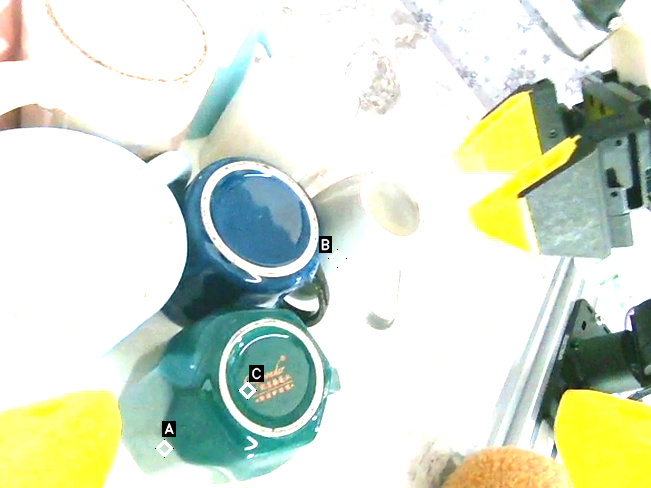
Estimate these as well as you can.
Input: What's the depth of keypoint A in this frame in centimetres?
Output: approx. 18.7 cm
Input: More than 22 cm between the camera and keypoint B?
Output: yes
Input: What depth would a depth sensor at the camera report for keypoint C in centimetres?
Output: approx. 17.0 cm
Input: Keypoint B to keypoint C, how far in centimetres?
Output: approx. 12.7 cm
